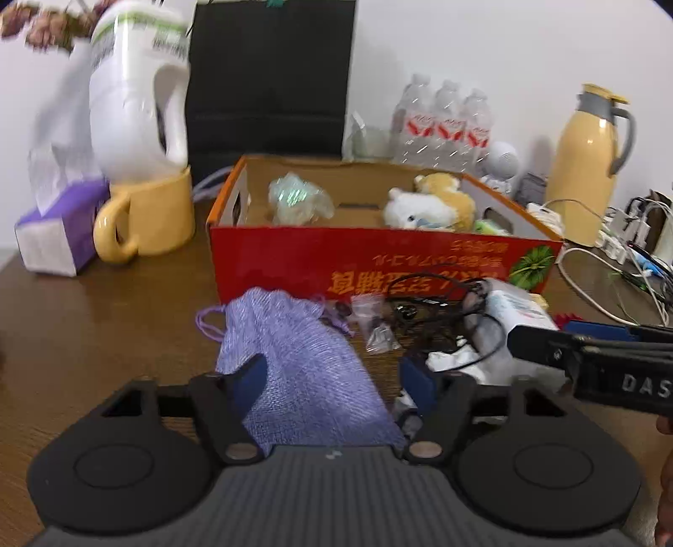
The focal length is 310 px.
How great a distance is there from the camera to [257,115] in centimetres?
41.6

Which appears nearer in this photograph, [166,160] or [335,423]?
[335,423]

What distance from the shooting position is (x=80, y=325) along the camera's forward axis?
0.20m

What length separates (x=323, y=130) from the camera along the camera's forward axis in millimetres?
437

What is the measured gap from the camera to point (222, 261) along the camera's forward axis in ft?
0.70

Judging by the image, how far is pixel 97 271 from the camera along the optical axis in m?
0.26

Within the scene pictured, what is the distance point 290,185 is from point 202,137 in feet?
0.71

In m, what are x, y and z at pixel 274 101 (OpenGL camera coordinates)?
(-0.089, 0.268, -0.407)

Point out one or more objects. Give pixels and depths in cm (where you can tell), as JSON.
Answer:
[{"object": "crinkled plastic bag", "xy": [294, 197], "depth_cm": 32.7}, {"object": "plush toy", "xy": [428, 206], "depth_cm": 35.7}, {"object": "yellow mug", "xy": [147, 219], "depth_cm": 27.0}, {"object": "purple mesh pouch", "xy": [294, 361]}, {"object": "black cable", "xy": [433, 311]}]

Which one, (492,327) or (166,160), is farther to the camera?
(166,160)

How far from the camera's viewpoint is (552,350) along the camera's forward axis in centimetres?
13.1

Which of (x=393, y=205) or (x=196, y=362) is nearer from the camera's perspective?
(x=196, y=362)

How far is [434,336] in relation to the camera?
0.21 metres

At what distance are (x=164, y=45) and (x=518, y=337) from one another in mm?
398

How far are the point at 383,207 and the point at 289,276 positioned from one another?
0.27 meters

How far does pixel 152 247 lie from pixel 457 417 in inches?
12.54

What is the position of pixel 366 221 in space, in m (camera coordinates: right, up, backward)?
(0.041, 0.080, -0.405)

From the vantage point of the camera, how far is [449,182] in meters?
0.39
